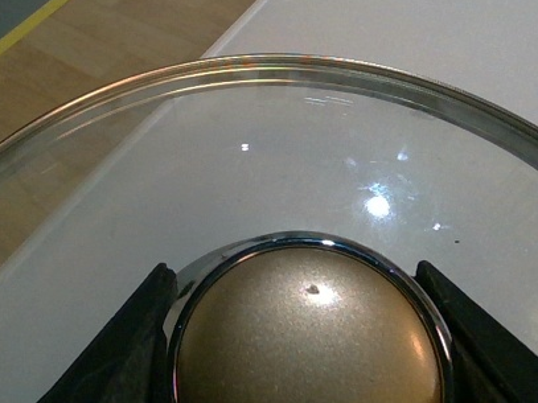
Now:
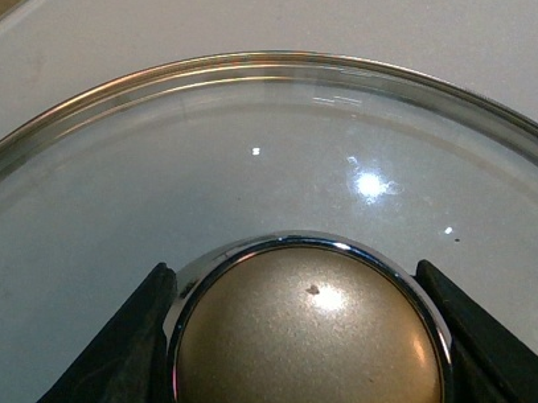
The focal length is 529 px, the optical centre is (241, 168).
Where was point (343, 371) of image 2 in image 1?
moved
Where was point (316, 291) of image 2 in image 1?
moved
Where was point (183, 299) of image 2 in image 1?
on the gripper
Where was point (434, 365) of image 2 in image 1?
on the gripper
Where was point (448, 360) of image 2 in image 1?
on the gripper
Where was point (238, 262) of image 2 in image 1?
on the gripper
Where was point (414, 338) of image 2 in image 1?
on the gripper
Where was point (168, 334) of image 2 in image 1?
on the gripper
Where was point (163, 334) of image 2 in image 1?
on the gripper
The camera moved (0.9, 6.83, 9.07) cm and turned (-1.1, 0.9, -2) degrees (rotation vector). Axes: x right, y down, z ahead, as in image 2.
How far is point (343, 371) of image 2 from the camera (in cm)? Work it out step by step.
Same point in image 1: it moved, so can't triangulate
Estimated depth ≈ 7.6 cm
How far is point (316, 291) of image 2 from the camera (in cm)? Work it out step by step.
Same point in image 1: it moved, so can't triangulate
Estimated depth ≈ 8.3 cm
